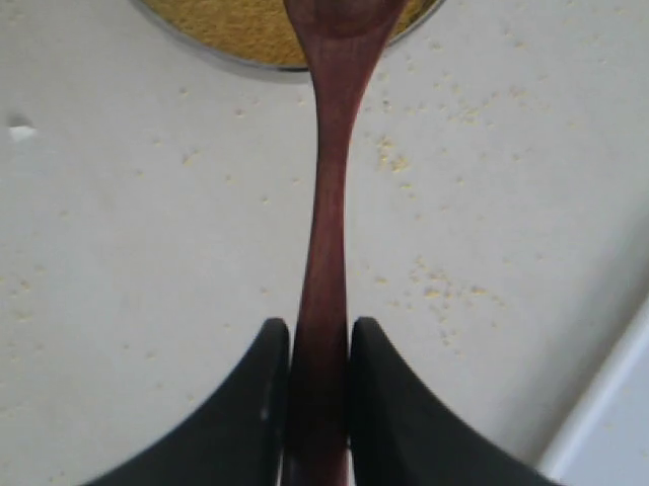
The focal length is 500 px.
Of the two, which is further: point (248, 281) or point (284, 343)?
point (248, 281)

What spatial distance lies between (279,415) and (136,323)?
0.547ft

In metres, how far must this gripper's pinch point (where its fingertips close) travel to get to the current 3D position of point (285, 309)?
0.118

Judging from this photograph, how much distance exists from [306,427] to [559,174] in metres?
0.204

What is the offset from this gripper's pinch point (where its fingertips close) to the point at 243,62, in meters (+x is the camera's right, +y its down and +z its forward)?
(-0.026, -0.085, 0.048)

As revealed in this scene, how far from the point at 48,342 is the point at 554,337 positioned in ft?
0.782

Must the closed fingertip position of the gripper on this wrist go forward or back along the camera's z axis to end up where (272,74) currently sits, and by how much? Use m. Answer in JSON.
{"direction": "forward", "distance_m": 0.055}

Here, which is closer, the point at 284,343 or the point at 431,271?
the point at 284,343

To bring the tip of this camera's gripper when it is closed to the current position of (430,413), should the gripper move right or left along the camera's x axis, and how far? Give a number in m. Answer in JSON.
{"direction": "right", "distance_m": 0.017}

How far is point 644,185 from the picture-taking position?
0.253 metres

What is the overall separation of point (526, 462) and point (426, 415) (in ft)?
0.683

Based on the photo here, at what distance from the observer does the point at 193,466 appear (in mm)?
62

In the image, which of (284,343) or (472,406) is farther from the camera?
(472,406)

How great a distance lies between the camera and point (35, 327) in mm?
226

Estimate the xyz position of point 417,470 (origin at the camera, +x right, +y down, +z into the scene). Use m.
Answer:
(0.012, 0.031, 0.063)

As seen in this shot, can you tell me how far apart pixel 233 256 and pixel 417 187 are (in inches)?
3.69

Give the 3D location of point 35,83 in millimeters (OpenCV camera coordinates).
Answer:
(-127, -61, 224)

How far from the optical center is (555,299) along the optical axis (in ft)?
0.816

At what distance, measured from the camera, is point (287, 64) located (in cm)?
19.0

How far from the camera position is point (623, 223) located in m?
0.252

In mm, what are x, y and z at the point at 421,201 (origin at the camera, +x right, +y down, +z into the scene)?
(48, -9, 242)

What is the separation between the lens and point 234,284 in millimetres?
234

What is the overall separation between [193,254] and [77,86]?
0.298 feet

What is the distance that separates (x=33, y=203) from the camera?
0.737 ft

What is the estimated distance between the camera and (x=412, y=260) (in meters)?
0.242
